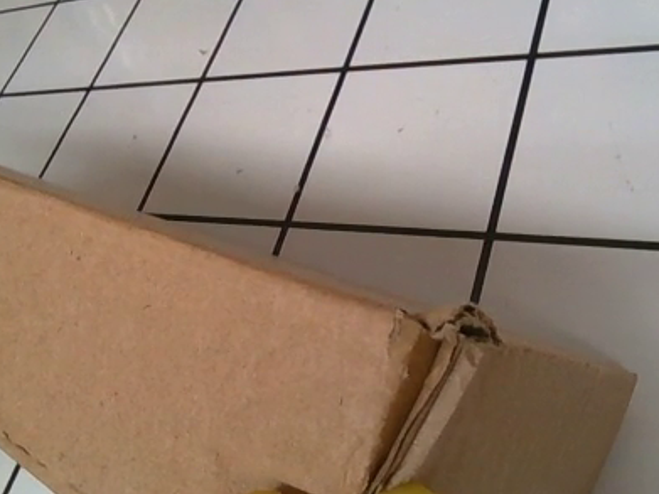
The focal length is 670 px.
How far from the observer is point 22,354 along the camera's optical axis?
133 mm

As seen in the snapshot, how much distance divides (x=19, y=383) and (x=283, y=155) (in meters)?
0.237

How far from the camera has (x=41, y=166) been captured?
1.438ft

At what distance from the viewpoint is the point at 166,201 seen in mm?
371

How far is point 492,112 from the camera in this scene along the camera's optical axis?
0.315m

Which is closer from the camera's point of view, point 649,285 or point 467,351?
point 467,351

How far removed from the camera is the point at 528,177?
28.8 cm

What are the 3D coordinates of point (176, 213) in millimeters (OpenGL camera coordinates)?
(-84, 18, -362)

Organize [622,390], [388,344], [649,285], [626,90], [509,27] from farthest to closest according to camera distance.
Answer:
1. [509,27]
2. [626,90]
3. [649,285]
4. [622,390]
5. [388,344]

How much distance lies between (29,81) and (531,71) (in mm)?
374

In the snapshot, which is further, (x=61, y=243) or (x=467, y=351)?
(x=61, y=243)

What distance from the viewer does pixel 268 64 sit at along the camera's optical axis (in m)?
0.399

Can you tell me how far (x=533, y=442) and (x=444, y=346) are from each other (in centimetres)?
5.6

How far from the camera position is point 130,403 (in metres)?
0.111

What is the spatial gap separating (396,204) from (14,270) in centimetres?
19.6

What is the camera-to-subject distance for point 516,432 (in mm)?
116

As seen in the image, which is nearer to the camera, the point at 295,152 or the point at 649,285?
the point at 649,285

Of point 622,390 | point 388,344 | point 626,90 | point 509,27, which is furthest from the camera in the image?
point 509,27

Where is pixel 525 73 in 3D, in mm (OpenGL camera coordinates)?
(91, 81, -319)

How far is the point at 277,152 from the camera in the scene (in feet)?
1.170

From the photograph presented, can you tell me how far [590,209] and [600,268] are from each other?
2.7cm

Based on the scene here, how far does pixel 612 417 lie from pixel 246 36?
318 mm

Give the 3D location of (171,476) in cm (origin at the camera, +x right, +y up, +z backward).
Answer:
(-2.5, -3.6, -10.3)
